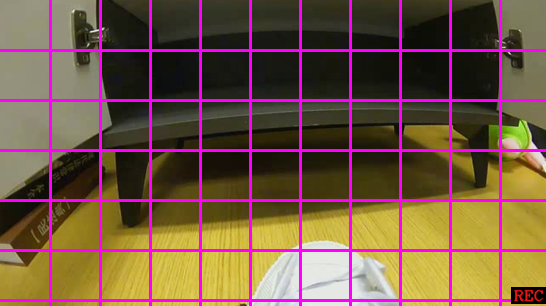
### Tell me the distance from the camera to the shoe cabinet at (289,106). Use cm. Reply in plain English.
The depth at the shoe cabinet at (289,106) is 24.4 centimetres.

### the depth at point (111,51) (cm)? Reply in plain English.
Point (111,51) appears at a camera distance of 22.4 centimetres.

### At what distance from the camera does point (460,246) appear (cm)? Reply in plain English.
From the look of it, point (460,246) is 19.5 centimetres from the camera.

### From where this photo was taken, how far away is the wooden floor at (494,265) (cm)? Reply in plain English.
The camera sees the wooden floor at (494,265) at a depth of 16.3 centimetres.

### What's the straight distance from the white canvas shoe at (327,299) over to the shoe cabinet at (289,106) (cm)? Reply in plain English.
A string stretched from the white canvas shoe at (327,299) to the shoe cabinet at (289,106) would measure 18.2 centimetres.

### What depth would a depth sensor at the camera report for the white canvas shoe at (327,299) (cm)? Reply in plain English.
The range from the camera to the white canvas shoe at (327,299) is 12.6 centimetres.

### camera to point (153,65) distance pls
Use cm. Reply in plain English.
Point (153,65) appears at a camera distance of 39.3 centimetres.

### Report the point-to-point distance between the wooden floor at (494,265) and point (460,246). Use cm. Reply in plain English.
A string stretched from the wooden floor at (494,265) to point (460,246) would measure 4.2 centimetres.

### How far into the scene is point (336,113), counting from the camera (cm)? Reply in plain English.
Point (336,113) lies at roughly 22.9 centimetres from the camera.

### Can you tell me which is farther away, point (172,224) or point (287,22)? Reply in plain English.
Between point (172,224) and point (287,22), the greater distance from the camera belongs to point (287,22).

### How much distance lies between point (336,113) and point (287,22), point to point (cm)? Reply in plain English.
The distance separating point (336,113) and point (287,22) is roughly 28.2 centimetres.

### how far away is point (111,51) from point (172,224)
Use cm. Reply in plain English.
The segment joining point (172,224) and point (111,51) has a length of 21.7 centimetres.

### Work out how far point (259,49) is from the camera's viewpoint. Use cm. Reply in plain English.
The depth of point (259,49) is 43.3 centimetres.

